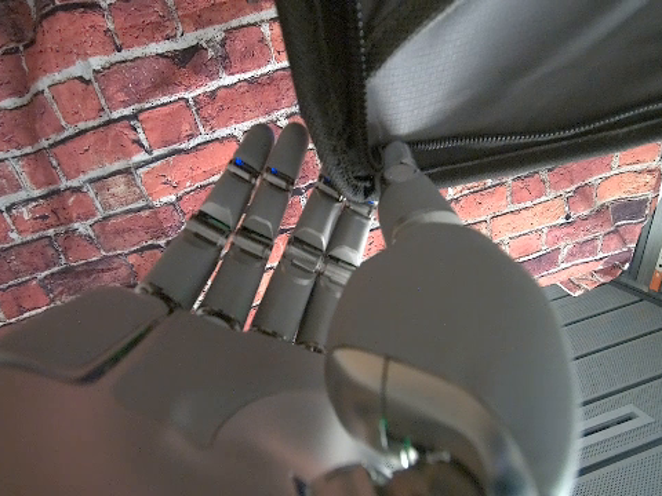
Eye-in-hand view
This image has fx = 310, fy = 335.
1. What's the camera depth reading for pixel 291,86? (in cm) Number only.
57.0
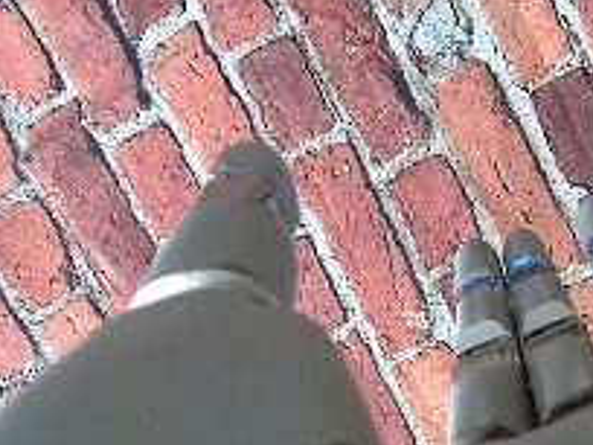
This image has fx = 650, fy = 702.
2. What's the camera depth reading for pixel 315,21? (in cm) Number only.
57.9
